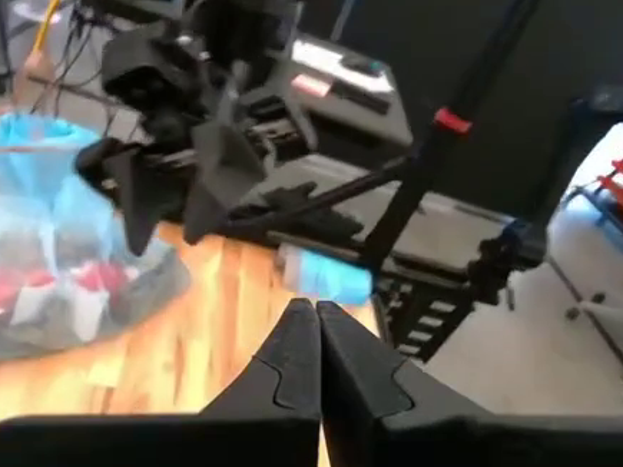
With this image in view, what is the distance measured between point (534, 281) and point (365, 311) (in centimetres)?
241.0

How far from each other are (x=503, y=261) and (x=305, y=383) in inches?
34.60

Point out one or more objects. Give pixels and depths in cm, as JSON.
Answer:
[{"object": "filled pale blue bag", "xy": [16, 270], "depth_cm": 48.3}]

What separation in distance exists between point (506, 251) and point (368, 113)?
43.8 cm

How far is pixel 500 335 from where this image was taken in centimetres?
225.1

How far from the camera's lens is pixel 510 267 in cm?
87.0

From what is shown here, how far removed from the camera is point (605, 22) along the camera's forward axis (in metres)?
2.561

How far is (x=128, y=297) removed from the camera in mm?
547

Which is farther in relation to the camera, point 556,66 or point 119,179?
point 556,66

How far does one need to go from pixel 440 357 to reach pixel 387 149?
3.929 ft

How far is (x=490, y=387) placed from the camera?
1.931m

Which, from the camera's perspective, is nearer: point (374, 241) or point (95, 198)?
point (95, 198)

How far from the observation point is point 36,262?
0.491 meters

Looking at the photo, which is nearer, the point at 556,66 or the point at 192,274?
the point at 192,274

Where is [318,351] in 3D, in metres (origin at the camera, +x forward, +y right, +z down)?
(0.079, 0.001, 0.020)

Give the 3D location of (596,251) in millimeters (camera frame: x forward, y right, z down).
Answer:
(3467, 2040, 131)

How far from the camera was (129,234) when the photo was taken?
0.306 m

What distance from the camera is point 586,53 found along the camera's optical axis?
2.649 meters
